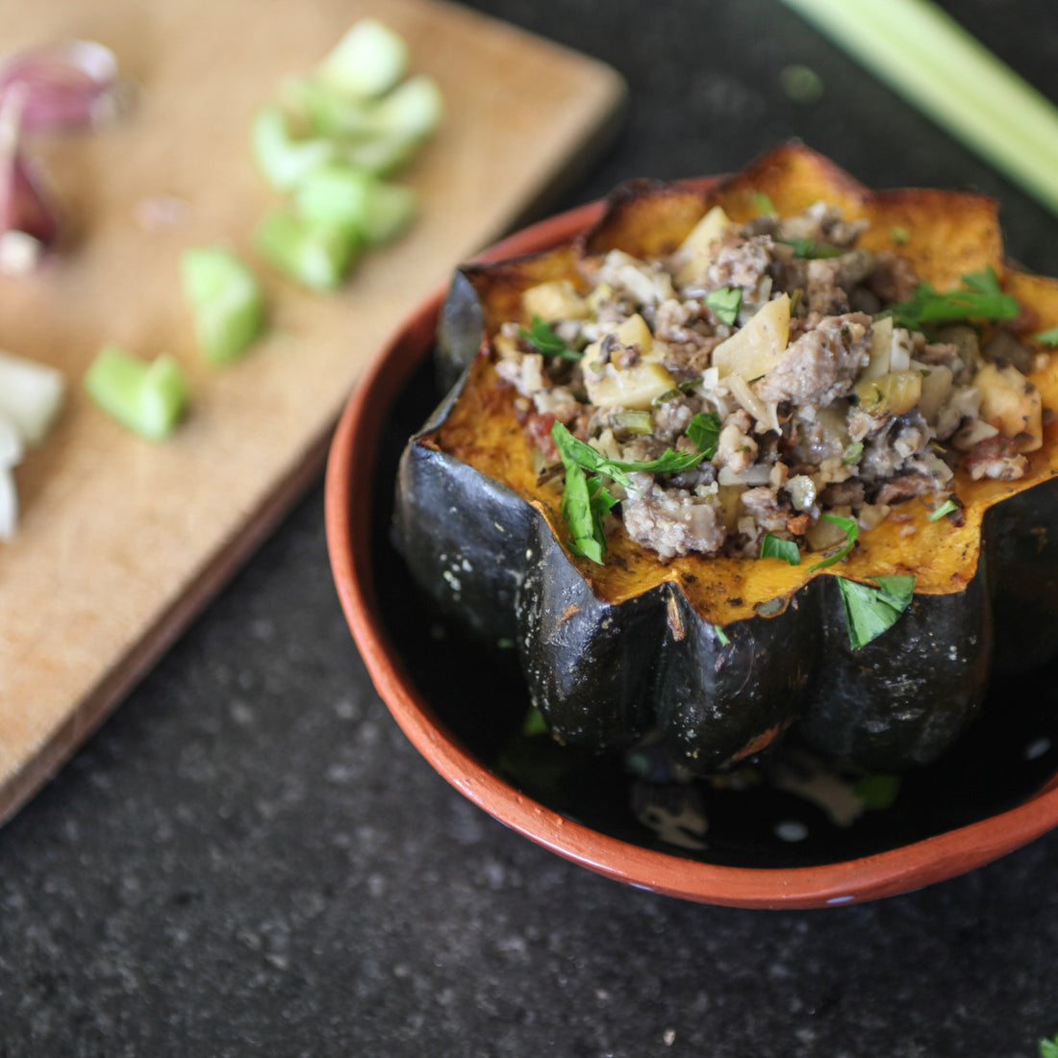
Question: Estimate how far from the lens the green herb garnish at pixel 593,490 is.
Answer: The green herb garnish at pixel 593,490 sits about 11.2 in away.

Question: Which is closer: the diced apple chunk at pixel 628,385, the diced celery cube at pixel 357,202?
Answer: The diced apple chunk.

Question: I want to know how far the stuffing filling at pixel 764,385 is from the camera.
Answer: The depth is 11.1 in.

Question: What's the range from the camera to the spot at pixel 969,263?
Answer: Its depth is about 12.5 in.

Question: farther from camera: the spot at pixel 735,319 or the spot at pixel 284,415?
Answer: The spot at pixel 284,415 is deeper.

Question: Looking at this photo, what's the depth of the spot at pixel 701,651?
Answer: It's 11.0 in away.

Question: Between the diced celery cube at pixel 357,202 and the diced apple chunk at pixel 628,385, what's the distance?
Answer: I get 5.8 in.

